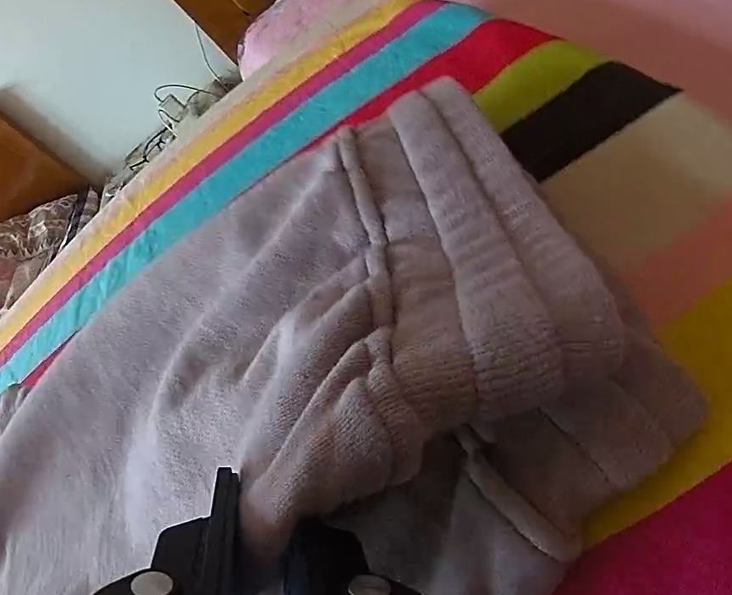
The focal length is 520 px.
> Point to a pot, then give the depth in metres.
no pot visible
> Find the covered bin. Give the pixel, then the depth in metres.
covered bin not found
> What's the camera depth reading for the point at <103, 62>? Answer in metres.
about 1.33 m
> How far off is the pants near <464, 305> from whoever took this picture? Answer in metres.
about 0.12 m
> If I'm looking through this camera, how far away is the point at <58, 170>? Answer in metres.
about 1.44 m
